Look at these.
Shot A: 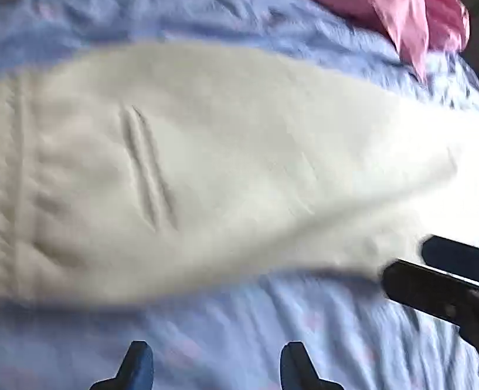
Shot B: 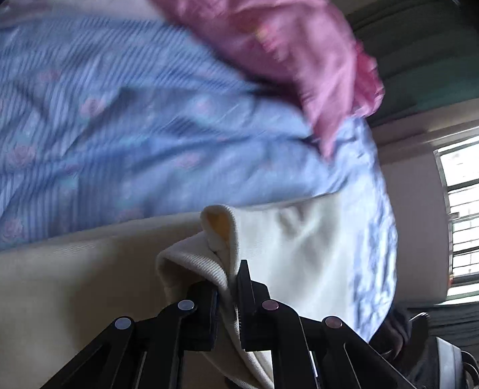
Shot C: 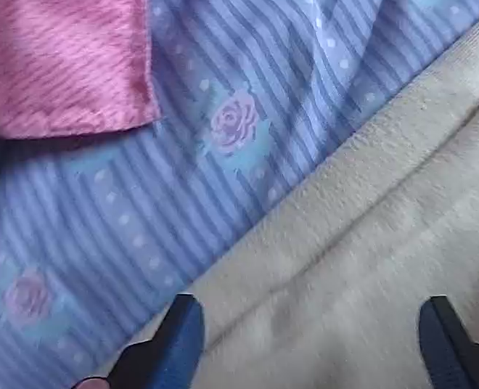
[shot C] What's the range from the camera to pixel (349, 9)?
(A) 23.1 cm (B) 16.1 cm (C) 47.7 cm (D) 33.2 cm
(B) 16.1 cm
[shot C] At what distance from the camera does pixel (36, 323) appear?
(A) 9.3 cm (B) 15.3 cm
(B) 15.3 cm
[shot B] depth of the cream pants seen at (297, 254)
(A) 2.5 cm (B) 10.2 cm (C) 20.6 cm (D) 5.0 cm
(C) 20.6 cm
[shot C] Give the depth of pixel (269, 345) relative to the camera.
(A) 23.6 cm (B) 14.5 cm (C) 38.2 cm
(B) 14.5 cm
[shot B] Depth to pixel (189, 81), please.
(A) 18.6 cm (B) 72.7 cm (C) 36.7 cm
(A) 18.6 cm
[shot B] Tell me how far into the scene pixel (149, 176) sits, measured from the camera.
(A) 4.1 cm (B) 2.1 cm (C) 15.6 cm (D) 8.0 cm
(C) 15.6 cm
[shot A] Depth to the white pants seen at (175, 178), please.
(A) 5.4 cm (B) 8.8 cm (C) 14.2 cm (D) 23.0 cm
(D) 23.0 cm
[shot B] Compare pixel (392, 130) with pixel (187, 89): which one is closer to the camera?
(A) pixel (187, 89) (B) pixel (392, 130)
(A) pixel (187, 89)
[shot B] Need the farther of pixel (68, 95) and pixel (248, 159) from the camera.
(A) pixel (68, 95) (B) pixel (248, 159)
(B) pixel (248, 159)
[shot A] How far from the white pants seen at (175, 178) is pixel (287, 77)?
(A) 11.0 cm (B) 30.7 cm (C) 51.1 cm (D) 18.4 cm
(D) 18.4 cm
